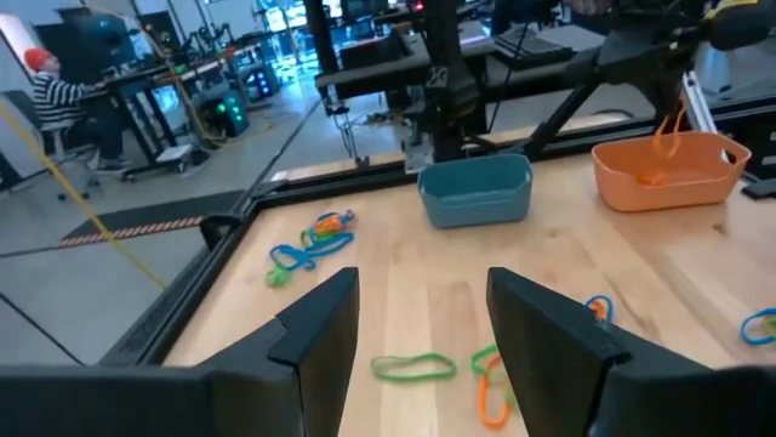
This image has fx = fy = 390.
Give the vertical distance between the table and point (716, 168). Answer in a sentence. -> Measured up from the table, point (716, 168) is at 2.3 centimetres.
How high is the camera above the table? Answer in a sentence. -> The camera is 30.1 centimetres above the table.
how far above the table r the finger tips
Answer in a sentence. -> The fingertips are 22.7 centimetres off the table.
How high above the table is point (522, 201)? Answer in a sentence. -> Relative to the table, the height of point (522, 201) is 2.8 centimetres.
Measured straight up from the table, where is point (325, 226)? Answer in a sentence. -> Point (325, 226) is 1.6 centimetres above the table.
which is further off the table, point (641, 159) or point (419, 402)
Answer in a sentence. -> The one that's higher is point (641, 159).
